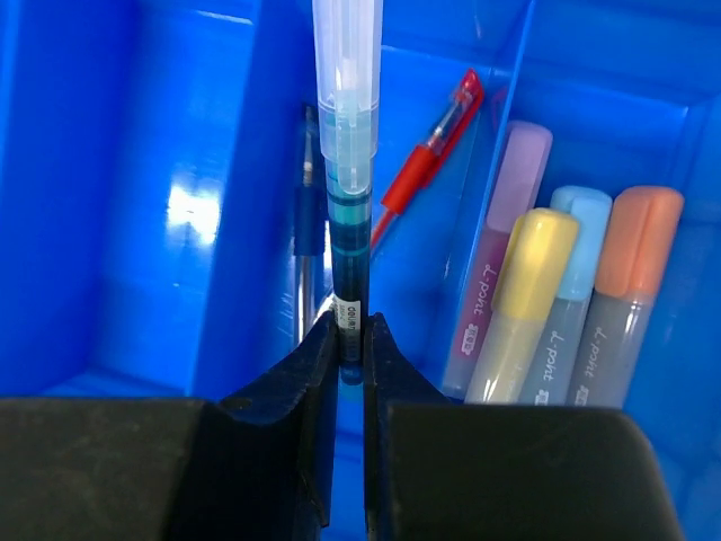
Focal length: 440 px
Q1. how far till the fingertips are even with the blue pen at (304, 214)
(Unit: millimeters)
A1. Approximately 61 mm

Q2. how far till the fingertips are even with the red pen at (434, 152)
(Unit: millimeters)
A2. Approximately 73 mm

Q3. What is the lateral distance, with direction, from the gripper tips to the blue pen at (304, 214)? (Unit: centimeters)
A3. Left 2.4 cm

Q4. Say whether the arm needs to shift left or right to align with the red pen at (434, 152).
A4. Right

